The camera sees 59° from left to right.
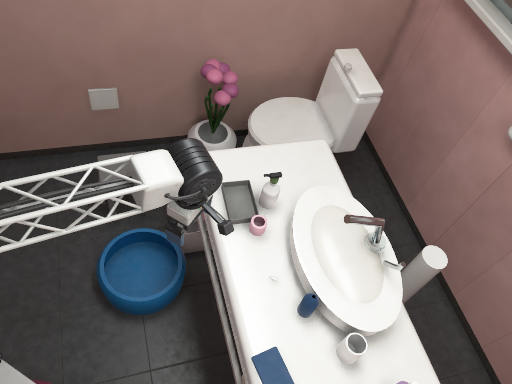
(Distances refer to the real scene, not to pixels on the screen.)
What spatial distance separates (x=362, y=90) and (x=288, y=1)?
60.2 centimetres

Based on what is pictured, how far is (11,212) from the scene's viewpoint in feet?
2.296

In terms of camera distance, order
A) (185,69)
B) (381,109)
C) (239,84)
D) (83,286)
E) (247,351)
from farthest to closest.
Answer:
(381,109) > (239,84) > (185,69) > (83,286) > (247,351)

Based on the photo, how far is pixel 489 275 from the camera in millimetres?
2247

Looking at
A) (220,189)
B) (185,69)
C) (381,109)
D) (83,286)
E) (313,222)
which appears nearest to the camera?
(313,222)

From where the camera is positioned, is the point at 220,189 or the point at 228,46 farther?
the point at 228,46

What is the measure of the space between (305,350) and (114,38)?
169.6 centimetres

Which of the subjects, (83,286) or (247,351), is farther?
(83,286)

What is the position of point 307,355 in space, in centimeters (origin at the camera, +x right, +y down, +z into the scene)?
(16.1, 51.2, 140.4)

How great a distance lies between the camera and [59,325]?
2.155 meters

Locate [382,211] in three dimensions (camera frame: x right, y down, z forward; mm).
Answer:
(808, 125, 2864)

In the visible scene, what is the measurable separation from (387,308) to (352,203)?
1.323 feet

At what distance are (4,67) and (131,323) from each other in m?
1.384

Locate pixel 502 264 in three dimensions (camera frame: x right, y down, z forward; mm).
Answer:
(1187, 349, 2158)

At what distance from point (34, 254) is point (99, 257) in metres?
0.389

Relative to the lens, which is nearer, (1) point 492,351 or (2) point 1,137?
(1) point 492,351

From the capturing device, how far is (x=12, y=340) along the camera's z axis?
2.084 meters

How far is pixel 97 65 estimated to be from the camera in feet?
7.505

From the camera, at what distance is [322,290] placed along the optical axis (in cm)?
143.3

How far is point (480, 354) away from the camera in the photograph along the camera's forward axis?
2381mm

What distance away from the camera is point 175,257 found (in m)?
2.449

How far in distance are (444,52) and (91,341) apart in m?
2.289

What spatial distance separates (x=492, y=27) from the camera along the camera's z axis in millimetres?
1874
